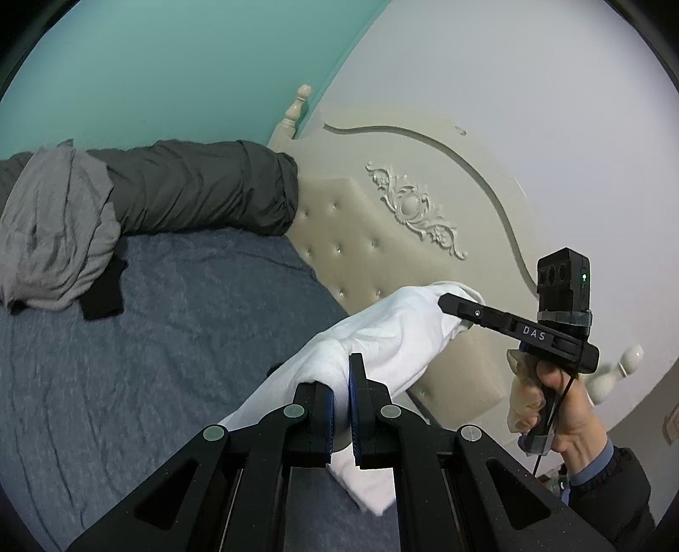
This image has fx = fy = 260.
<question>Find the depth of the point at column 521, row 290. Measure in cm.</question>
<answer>around 48.4 centimetres</answer>
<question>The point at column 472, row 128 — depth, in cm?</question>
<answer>around 49.7 centimetres</answer>
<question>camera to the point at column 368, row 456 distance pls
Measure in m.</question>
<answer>around 0.066 metres</answer>
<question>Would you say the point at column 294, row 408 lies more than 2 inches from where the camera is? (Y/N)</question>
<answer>Y</answer>
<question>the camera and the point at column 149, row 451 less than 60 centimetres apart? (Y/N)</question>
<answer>Y</answer>
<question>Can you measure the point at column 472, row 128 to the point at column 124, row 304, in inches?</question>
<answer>around 38.2 inches</answer>
